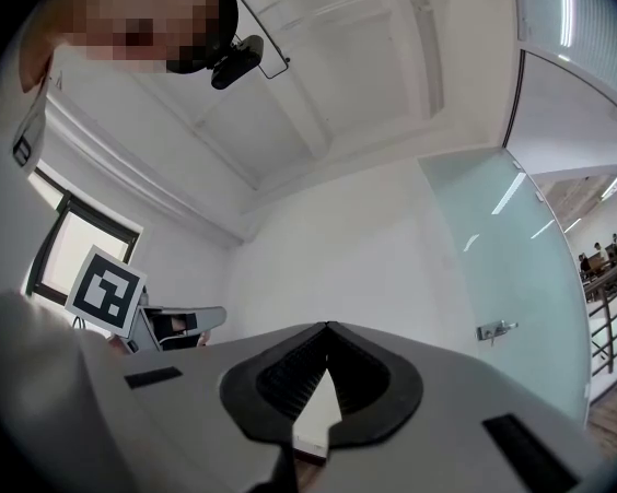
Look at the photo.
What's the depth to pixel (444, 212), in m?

0.94

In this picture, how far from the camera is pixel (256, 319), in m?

1.45

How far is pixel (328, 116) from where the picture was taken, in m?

1.81

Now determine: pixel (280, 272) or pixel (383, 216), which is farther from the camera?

pixel (280, 272)

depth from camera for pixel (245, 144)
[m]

2.14

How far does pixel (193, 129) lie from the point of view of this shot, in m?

1.69

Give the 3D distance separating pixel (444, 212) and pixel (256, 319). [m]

1.79

